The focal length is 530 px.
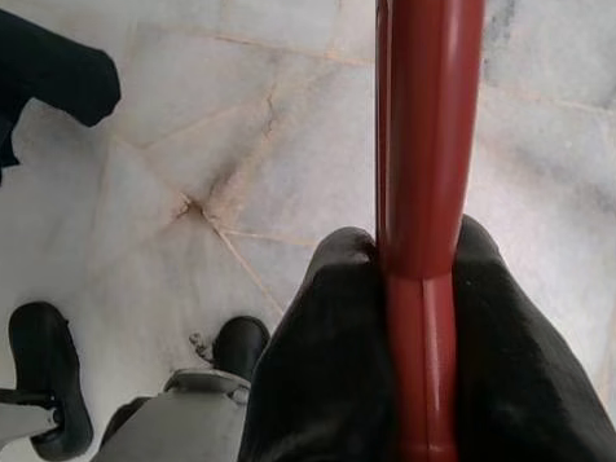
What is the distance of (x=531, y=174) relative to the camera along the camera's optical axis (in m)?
0.64

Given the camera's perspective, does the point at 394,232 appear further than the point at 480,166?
No

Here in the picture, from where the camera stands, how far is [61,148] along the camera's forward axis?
2.145 feet

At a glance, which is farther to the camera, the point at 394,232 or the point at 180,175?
the point at 180,175

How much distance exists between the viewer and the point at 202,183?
0.65 m

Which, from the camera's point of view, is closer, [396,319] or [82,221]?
[396,319]

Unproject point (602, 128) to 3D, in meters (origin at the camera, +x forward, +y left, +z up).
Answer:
(0.643, -0.369, 0.128)

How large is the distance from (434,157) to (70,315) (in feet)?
2.21

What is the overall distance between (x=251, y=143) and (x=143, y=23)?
0.658 feet

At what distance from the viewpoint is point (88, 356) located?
648 mm

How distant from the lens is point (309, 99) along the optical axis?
64.6 centimetres

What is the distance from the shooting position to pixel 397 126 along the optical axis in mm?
61

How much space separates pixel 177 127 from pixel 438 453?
635 mm

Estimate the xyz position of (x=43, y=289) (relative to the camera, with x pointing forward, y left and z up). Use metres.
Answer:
(0.651, 0.324, -0.071)

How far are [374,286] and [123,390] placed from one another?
0.65 meters

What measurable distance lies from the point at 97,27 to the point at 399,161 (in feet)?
2.29

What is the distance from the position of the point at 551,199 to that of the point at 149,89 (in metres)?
0.52

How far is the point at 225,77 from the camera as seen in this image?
0.65 m

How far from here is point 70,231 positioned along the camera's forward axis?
0.65m

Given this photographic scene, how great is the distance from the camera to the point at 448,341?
63 millimetres

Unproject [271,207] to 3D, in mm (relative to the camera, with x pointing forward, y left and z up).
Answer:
(645, 44, 29)
